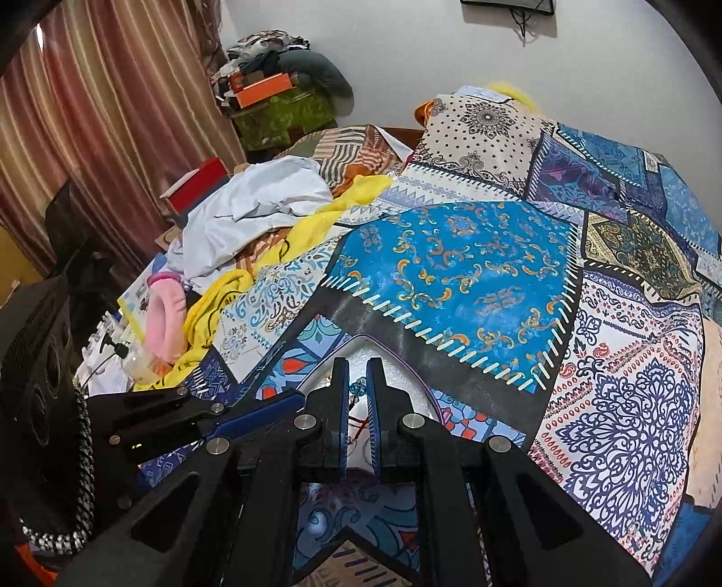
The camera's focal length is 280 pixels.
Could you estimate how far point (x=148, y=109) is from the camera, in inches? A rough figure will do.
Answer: 39
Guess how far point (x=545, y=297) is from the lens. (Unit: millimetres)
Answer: 194
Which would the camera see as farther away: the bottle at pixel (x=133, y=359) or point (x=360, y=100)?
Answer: point (x=360, y=100)
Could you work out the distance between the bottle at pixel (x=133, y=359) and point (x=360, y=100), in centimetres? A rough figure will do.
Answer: 162
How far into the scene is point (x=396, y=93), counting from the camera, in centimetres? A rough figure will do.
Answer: 117
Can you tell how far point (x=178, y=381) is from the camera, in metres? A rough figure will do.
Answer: 0.33
